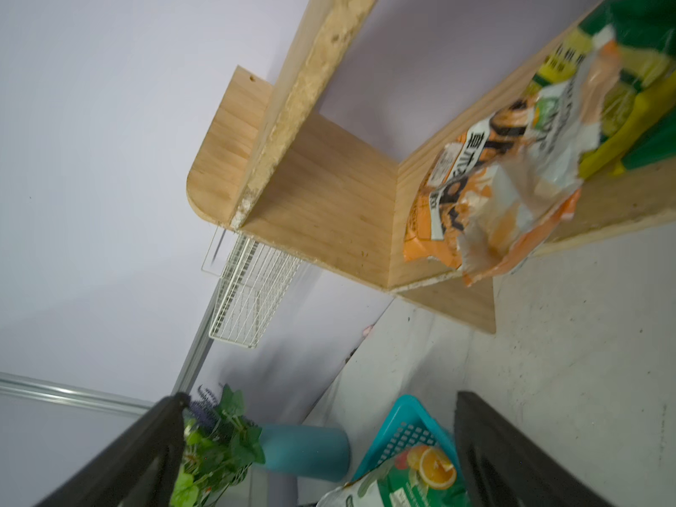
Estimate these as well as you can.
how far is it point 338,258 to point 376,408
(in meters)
0.432
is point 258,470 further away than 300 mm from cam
yes
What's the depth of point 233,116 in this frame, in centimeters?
32.5
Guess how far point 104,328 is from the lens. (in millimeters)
609
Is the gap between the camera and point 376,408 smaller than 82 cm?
yes
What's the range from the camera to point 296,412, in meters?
0.880
